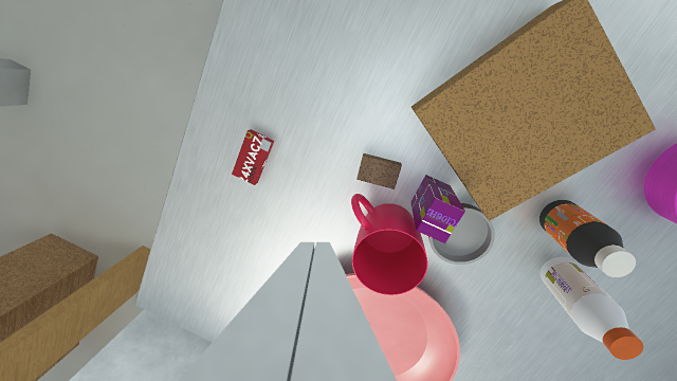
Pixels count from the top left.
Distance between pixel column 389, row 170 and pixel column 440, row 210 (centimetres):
9.9
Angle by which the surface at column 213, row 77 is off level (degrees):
0
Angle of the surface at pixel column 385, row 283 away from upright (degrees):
1
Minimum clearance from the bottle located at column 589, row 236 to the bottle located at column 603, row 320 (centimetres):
3.5
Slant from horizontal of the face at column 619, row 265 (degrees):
0
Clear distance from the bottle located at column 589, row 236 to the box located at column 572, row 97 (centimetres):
5.3
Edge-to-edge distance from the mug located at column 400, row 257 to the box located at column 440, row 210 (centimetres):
0.7
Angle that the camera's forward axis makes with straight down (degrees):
20
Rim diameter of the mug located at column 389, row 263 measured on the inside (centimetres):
8.7
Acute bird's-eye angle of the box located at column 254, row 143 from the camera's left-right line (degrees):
65
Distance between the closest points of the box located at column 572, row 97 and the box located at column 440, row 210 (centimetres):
1.5
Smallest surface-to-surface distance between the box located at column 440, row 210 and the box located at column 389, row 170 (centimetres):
3.1
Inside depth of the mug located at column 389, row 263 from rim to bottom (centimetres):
9.4
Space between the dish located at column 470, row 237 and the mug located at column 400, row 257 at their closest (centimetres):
1.5
